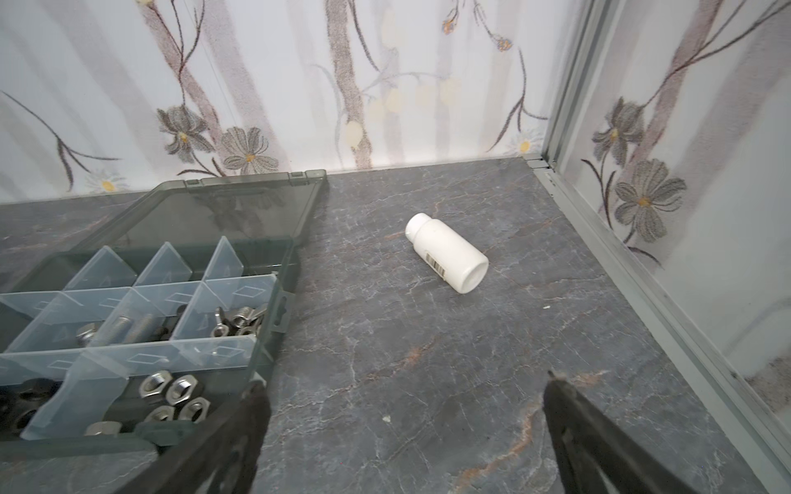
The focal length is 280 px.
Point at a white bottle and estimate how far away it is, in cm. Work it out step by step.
Pixel: (451, 256)
Edges: (431, 267), (458, 234)
Size in pixels = √((458 - 431)² + (267 - 234)²) = 43 px
Real size ≈ 5.0 cm
Distance = focal length × real size / size in pixels = 280 × 5.0 / 43 = 32.6 cm
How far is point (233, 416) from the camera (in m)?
0.08
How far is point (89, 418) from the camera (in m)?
0.24
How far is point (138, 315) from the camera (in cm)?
29.2
